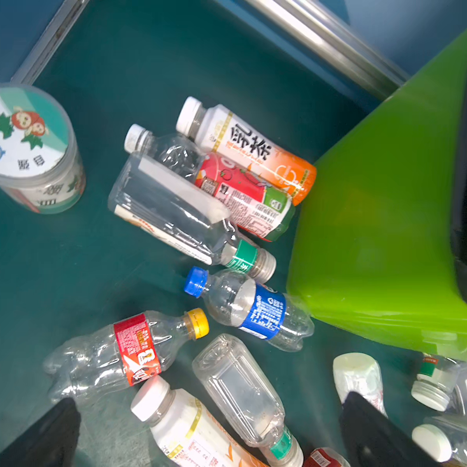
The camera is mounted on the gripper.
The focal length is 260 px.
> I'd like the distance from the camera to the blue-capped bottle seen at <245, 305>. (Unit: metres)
0.283 metres
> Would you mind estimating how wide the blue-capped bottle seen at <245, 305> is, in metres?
0.051 metres
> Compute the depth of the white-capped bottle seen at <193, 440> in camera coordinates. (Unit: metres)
0.249 metres
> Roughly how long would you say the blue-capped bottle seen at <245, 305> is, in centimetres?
15.4 centimetres
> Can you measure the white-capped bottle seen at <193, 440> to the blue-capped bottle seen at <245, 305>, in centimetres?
13.0 centimetres
